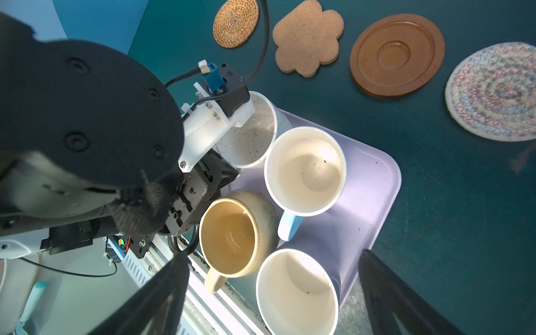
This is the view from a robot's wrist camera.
Operator: What planar nudge makes the fingers point straight at the tan woven round coaster at pixel (237, 16)? (Unit: centimetres) Roughly is fine. Reply in plain English.
Robot: About 6cm to the left and 15cm up.
Operator: fingertips to the brown disc at pixel (397, 55), full move in tool frame pls
(Unit: centimetres) Roughly is fine. Reply in plain English.
Robot: It's 18cm to the right, 9cm up and 22cm forward.
Operator: Side of the light blue cup at pixel (306, 148) with respect to the end effector: left or right? Reply in plain English.
Robot: My answer: right.
